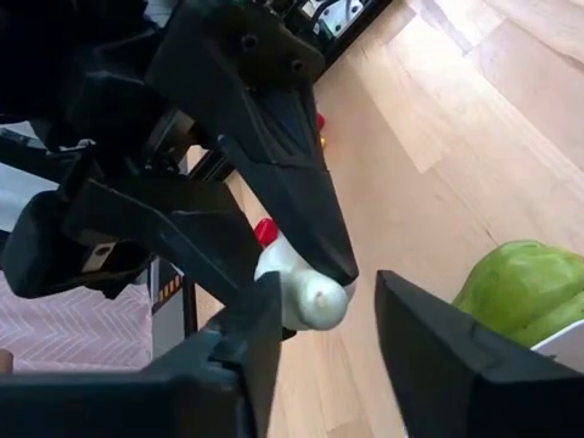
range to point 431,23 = 18 in
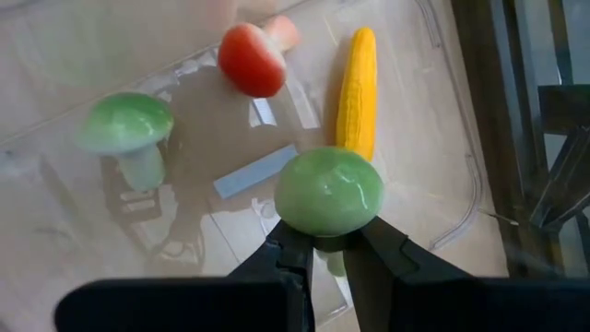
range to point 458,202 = 7 in
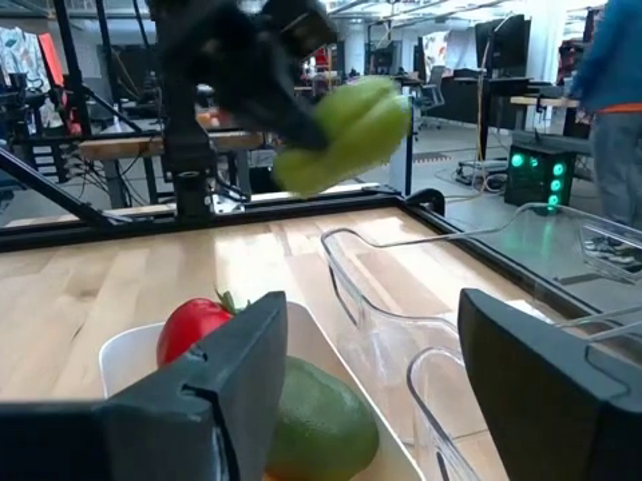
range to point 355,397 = 9 in
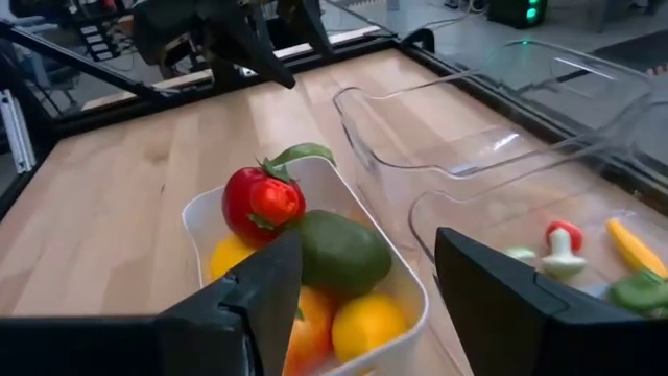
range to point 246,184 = 11 in
